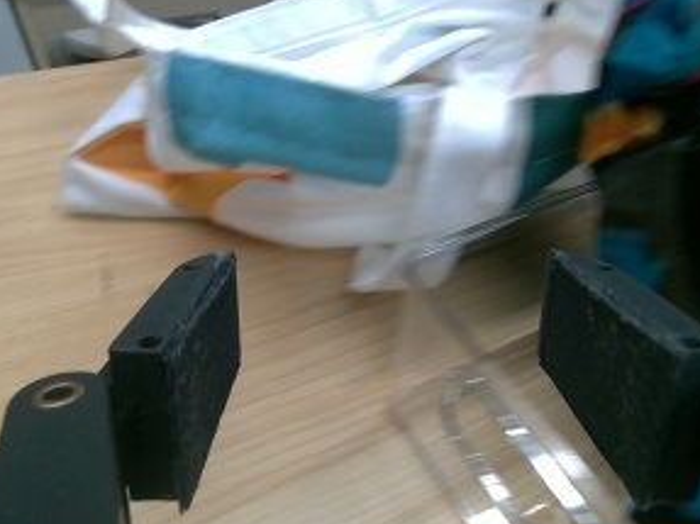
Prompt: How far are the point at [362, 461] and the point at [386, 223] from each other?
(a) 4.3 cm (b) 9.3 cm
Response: (b) 9.3 cm

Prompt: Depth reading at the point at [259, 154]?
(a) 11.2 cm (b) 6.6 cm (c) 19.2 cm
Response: (c) 19.2 cm

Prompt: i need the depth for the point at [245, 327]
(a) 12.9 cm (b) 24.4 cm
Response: (b) 24.4 cm

